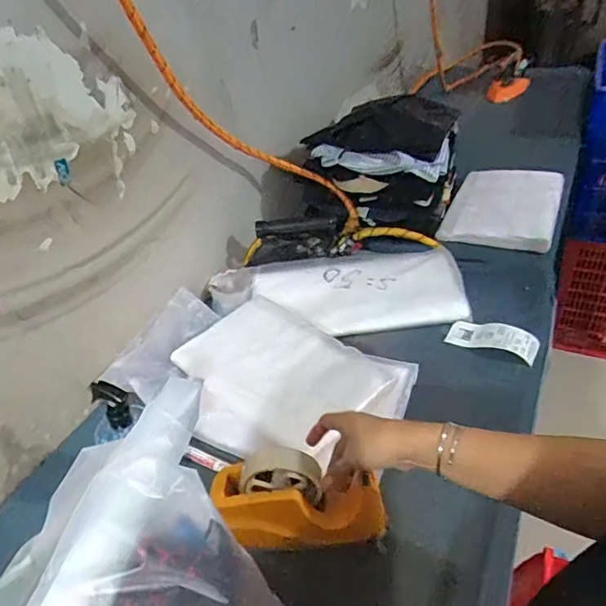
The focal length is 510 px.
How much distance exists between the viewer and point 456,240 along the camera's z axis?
3.696 ft

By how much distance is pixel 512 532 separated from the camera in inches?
21.61

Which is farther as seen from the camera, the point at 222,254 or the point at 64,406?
the point at 222,254

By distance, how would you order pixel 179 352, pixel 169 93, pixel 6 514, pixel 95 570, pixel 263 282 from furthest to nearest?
1. pixel 263 282
2. pixel 179 352
3. pixel 169 93
4. pixel 6 514
5. pixel 95 570

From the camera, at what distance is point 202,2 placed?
81.4 centimetres

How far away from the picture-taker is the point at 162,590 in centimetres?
22.0

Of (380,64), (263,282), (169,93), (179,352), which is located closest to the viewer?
(169,93)

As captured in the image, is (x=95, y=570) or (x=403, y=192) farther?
(x=403, y=192)

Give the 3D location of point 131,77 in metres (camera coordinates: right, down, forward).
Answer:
(-0.249, -0.327, 0.742)

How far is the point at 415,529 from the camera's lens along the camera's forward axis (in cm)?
59.6

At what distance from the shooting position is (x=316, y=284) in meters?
0.952

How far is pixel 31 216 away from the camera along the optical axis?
0.622 metres

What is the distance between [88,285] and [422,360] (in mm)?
531

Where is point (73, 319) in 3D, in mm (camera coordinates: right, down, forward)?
(-321, 23, 712)

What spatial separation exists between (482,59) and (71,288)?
78.27 inches

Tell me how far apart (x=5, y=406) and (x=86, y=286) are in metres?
0.186

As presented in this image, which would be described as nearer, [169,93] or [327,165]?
[169,93]

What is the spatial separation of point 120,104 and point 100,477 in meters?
0.603

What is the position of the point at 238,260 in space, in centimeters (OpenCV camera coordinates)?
(-13.4, -8.9, 106.4)

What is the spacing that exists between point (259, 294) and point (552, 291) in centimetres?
50.7

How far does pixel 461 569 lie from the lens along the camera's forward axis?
1.796 feet

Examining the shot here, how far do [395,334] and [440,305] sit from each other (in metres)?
0.093

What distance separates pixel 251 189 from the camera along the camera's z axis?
3.457 ft
